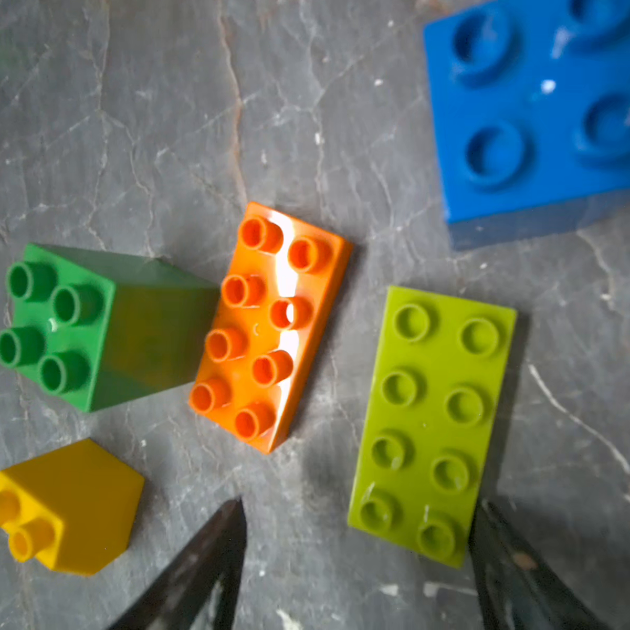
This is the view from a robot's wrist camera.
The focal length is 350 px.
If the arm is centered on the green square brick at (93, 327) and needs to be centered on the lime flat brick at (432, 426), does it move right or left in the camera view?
right
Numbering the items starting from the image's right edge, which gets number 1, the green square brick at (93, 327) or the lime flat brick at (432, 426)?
the lime flat brick
